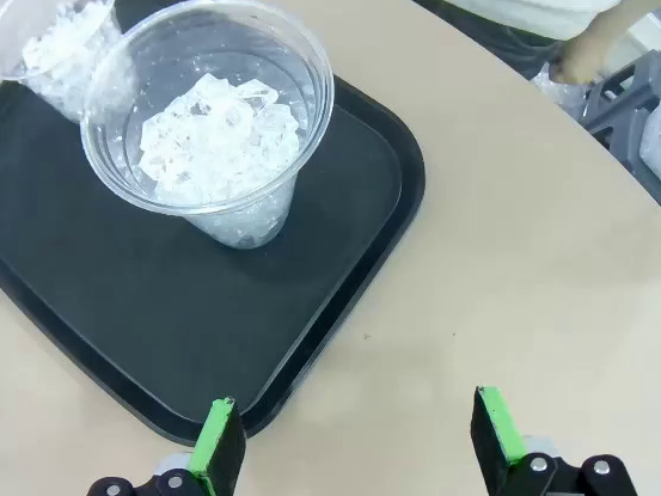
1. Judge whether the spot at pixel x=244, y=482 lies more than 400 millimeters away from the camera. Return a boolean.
False
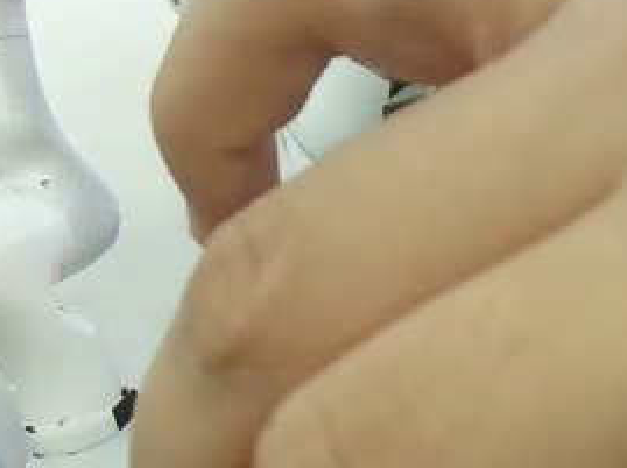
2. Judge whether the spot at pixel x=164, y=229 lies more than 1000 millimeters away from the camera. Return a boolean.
True
